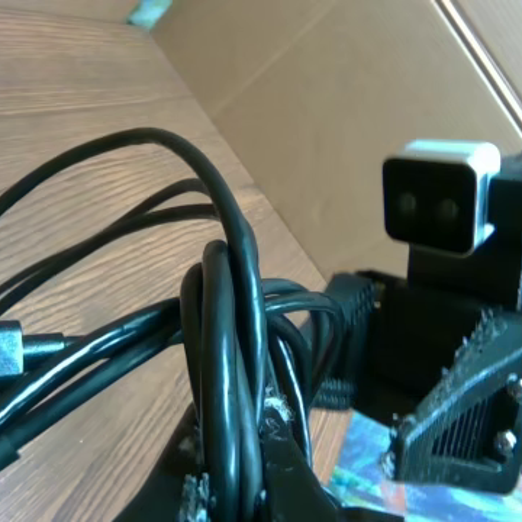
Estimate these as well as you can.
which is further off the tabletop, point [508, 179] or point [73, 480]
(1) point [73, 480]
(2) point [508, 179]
2

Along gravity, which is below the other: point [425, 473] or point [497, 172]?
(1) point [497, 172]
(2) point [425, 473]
2

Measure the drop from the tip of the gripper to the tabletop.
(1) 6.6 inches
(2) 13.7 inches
2

